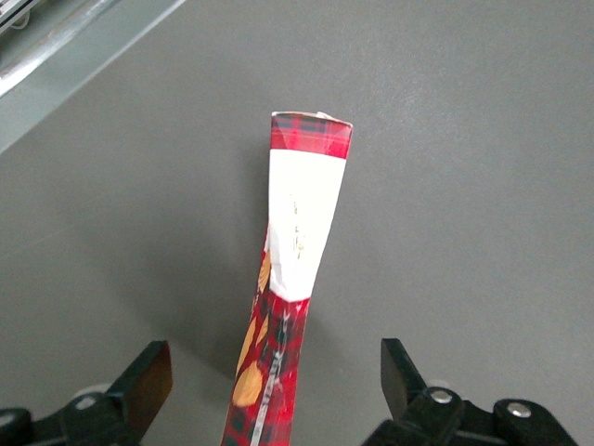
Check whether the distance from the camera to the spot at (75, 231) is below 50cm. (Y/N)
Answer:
Y
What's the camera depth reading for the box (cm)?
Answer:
17.5cm
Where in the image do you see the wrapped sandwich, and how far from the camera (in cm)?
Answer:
no wrapped sandwich in this image
